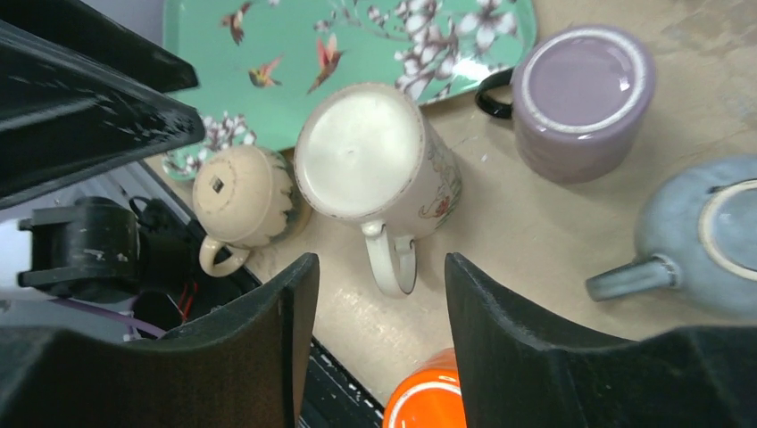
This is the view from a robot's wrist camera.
Looking from the bottom of the picture upward, is the orange mug seen earlier than the handle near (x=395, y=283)?
A. no
B. yes
B

If the photo is revealed on screen with a downward wipe, which of the orange mug or the handle shows up first?
A. the handle
B. the orange mug
A

